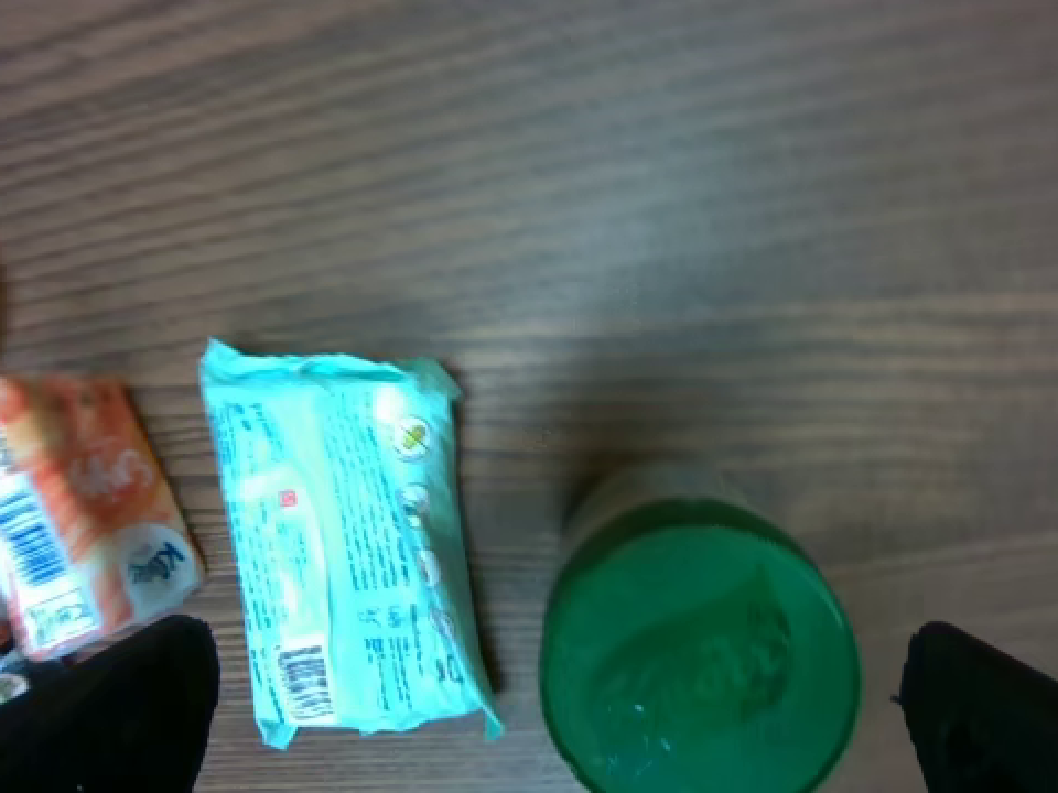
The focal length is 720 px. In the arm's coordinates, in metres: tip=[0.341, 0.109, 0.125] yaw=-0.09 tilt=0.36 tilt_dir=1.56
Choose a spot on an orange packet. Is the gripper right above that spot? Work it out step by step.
Orange packet: at (38, 448)
Spot straight below the gripper: (574, 528)
Offset right in the picture ≈ -0.144 m
Offset up in the picture ≈ 0.012 m
Picture right, in the arm's axes = (cos(yaw), sin(yaw)) = (cos(-0.09), sin(-0.09)) = (0.996, -0.090)
Picture up, in the arm's axes = (-sin(yaw), cos(yaw)) = (0.090, 0.996)
Move = offset right × picture right + offset up × picture up = -0.144 × (0.996, -0.090) + 0.012 × (0.090, 0.996) = (-0.142, 0.025) m
Target = tip + move = (0.341, 0.109) + (-0.142, 0.025) = (0.199, 0.134) m
Length of the move = √((-0.142)² + 0.025²) = 0.144 m
Lined up (within 0.02 m)? 0.144 ≥ 0.02, so no
